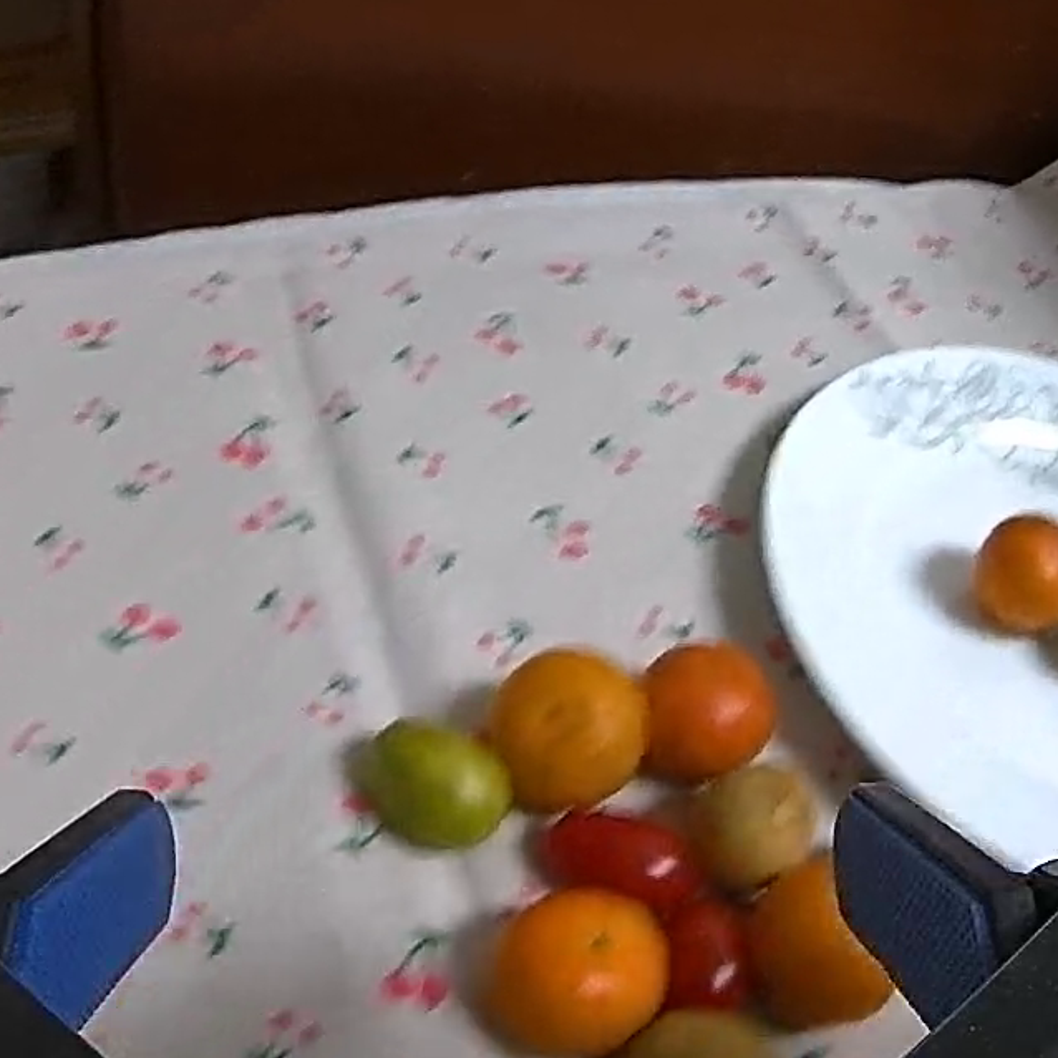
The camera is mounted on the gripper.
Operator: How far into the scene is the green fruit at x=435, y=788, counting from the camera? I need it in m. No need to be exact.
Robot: 0.25 meters
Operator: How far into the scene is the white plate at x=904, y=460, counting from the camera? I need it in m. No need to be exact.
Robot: 0.35 meters
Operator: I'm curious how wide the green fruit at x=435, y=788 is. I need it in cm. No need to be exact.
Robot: 3 centimeters
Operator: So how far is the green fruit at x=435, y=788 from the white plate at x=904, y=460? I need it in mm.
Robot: 183 millimeters
